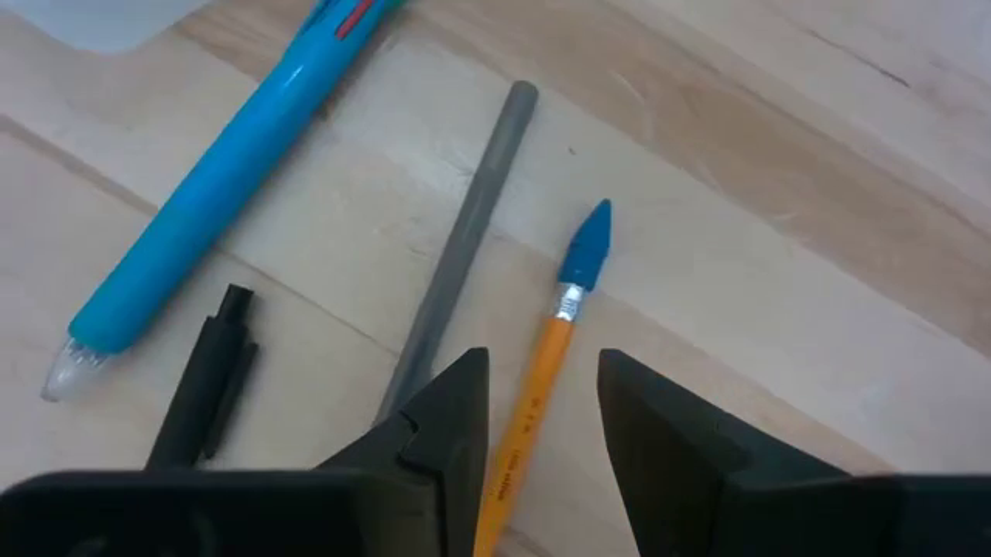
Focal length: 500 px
Operator: Suppose a camera move to centre the blue pen @ <234, 172> is too small. Which side of centre will the blue pen @ <234, 172> still be on, left or right?
Robot: left
Operator: From the camera's view, if a tape measure were pulled out from the blue pen @ <234, 172> to reach the gripper, which way would it extend, left or right?
Robot: right
